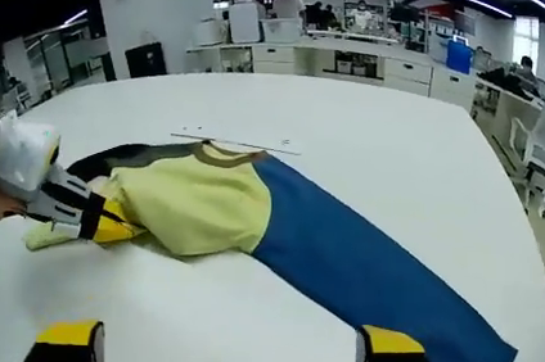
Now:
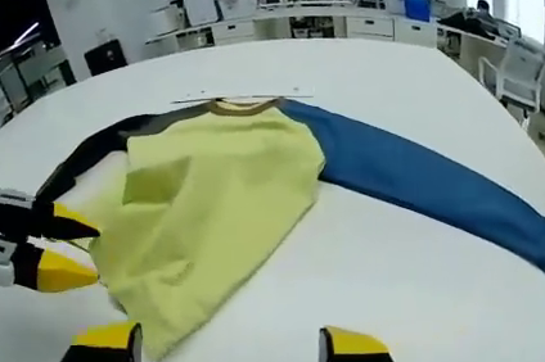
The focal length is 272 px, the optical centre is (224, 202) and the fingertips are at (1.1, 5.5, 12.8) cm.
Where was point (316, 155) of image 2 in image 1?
[260, 229]
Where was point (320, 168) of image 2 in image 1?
[257, 243]
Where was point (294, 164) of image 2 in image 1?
[235, 234]
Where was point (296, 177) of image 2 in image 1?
[231, 247]
